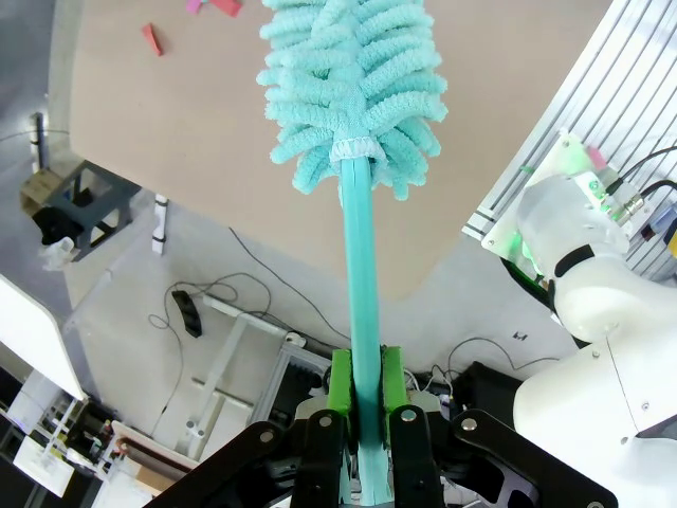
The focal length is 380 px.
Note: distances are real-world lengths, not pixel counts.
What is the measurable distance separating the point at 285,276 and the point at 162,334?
119.7cm

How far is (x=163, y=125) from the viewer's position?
1.491ft

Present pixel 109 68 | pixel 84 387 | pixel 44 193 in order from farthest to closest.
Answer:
1. pixel 84 387
2. pixel 44 193
3. pixel 109 68

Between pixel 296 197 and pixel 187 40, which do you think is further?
pixel 296 197

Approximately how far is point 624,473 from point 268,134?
0.53m

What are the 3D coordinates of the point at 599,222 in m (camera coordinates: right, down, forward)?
(0.349, -0.051, 0.441)

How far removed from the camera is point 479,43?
33.4 cm

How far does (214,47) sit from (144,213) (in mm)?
1592

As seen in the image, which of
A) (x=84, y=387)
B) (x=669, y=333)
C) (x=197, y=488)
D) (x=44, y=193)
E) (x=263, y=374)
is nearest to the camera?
(x=197, y=488)

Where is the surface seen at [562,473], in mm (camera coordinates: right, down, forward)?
(53, 52, 72)

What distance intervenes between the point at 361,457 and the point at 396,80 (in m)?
0.13

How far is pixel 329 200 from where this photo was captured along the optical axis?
19.12 inches

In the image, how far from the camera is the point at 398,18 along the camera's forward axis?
11.5 centimetres

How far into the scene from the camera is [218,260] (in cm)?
181.3

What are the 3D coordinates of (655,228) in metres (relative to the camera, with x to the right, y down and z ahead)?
(0.555, -0.057, 0.520)

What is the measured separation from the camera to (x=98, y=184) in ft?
5.03

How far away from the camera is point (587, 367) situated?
309 mm

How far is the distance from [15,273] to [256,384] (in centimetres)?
238.5

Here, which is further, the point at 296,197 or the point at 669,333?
the point at 296,197

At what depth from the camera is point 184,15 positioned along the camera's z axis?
1.176 ft

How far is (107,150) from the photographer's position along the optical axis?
493 millimetres

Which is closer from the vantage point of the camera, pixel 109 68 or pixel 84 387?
pixel 109 68

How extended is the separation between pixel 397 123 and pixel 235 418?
310.3 centimetres
